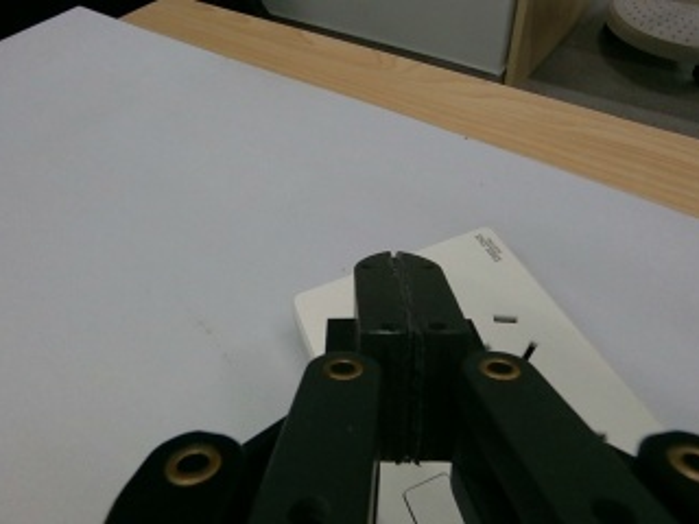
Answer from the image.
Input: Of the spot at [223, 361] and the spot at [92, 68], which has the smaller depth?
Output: The spot at [223, 361]
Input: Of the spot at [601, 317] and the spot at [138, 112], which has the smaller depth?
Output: The spot at [601, 317]
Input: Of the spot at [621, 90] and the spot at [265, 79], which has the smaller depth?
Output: The spot at [265, 79]
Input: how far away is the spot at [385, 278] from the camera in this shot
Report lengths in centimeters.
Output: 9.4 centimeters
